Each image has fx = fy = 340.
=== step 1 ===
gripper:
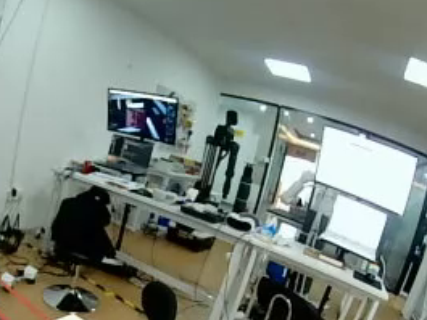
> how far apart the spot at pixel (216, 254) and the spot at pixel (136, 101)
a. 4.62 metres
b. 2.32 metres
b
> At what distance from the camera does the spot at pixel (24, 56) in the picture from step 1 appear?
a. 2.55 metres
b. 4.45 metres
a
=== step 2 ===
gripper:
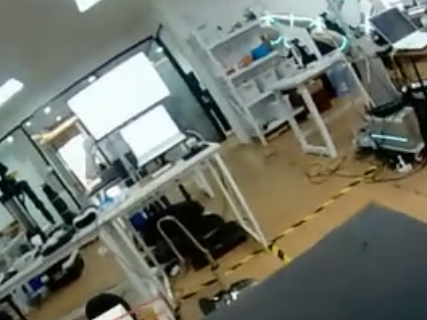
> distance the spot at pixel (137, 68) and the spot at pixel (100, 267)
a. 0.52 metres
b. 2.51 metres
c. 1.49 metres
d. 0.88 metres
b
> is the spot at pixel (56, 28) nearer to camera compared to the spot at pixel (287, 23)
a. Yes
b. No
b
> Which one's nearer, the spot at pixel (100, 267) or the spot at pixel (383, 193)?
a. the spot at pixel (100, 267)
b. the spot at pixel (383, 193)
b
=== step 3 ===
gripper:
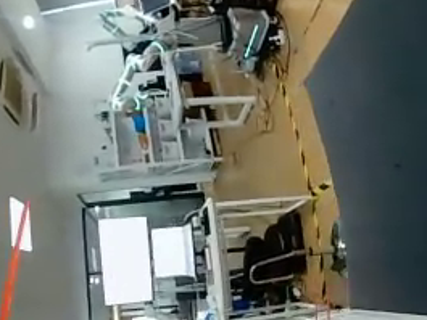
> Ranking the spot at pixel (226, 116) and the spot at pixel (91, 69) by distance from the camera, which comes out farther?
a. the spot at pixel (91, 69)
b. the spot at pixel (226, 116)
a
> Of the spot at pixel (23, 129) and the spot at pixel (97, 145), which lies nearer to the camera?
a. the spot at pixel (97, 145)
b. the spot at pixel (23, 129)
b
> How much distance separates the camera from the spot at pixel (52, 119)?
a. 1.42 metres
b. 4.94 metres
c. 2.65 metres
b
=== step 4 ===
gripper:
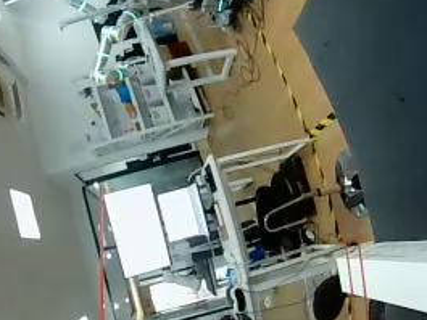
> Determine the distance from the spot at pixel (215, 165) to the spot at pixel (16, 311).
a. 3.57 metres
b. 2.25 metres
b
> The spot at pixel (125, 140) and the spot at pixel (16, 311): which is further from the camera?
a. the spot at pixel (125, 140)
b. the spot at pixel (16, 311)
a
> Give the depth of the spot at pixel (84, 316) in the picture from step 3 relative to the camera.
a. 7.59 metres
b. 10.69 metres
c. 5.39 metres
c
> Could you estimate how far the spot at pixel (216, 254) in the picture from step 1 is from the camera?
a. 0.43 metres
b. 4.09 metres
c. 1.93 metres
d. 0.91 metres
b
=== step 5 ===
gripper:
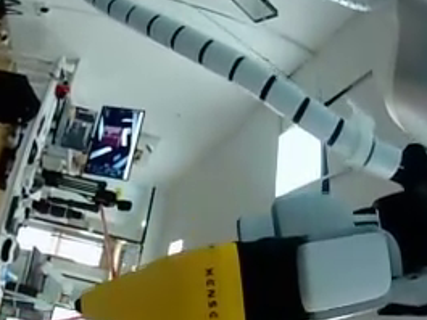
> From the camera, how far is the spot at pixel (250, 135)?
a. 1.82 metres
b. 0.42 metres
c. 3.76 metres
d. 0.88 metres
c
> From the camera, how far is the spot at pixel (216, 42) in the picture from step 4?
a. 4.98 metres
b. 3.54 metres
b
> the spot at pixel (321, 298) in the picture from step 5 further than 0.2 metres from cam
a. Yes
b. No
b
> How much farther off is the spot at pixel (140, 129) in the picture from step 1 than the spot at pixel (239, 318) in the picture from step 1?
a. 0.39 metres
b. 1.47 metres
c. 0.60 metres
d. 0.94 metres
a
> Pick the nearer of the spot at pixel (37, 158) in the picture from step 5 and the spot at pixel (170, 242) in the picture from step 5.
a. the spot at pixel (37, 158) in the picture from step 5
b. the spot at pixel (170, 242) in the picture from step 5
a
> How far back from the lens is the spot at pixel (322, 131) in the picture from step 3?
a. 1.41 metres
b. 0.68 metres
b
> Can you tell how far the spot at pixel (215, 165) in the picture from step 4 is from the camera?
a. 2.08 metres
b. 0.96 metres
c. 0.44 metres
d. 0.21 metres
a
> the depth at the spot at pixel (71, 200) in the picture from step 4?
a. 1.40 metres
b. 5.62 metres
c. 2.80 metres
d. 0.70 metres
b
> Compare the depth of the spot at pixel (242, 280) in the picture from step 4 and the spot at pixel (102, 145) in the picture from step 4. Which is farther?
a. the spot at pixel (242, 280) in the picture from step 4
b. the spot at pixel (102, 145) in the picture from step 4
b
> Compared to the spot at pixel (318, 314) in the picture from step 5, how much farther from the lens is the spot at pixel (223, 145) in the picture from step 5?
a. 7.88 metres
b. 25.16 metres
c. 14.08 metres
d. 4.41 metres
d
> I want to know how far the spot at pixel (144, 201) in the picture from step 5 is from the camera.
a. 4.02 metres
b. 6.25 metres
b
